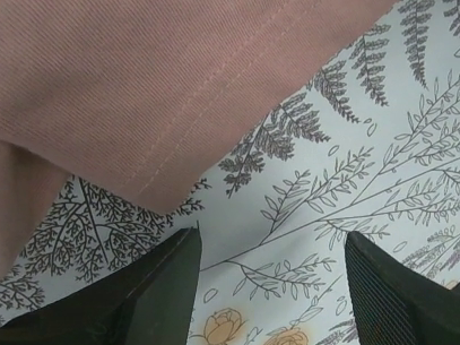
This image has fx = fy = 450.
Is the cloth at (112,44) located at the right of the gripper, in this picture? Answer: no
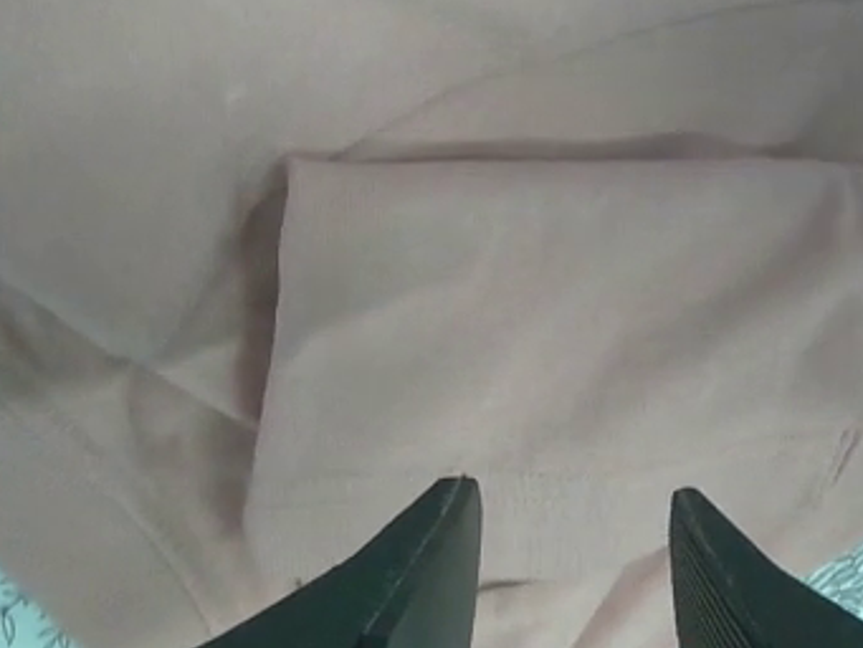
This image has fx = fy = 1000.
Is the pink fabric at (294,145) located at the right of the gripper, in this picture? Answer: no
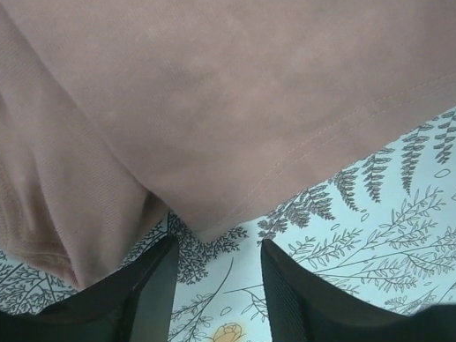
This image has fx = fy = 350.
Is the cloth at (104,108) located at the right of the gripper, in this picture? Answer: no
